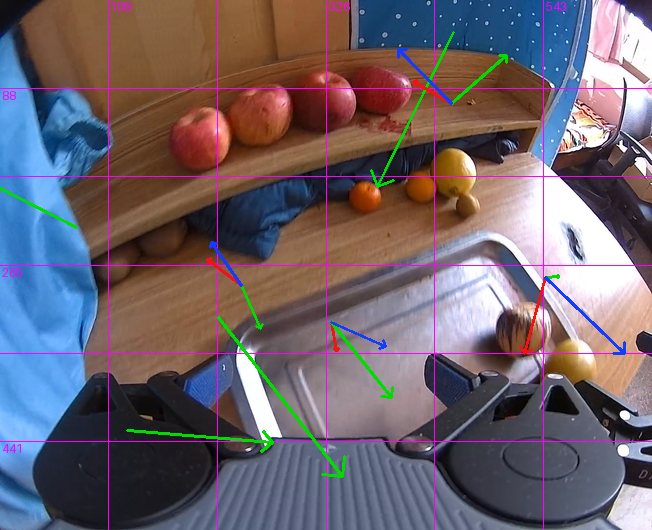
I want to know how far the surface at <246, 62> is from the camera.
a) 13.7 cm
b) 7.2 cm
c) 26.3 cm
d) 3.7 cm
c)
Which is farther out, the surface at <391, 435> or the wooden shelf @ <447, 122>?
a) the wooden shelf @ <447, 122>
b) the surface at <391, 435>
a)
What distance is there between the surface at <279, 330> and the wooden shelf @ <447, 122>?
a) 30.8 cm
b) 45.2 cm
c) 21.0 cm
a)
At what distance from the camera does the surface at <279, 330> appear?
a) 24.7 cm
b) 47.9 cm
a)
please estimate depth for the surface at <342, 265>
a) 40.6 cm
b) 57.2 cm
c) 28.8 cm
c)
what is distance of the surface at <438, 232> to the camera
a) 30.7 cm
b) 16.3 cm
a)
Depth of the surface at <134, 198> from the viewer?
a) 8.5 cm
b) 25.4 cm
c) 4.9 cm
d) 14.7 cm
b)
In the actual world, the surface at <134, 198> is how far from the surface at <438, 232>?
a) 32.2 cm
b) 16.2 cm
a)
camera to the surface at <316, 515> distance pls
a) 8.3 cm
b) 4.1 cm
b)
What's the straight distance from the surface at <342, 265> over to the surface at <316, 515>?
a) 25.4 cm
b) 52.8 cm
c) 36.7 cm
a)
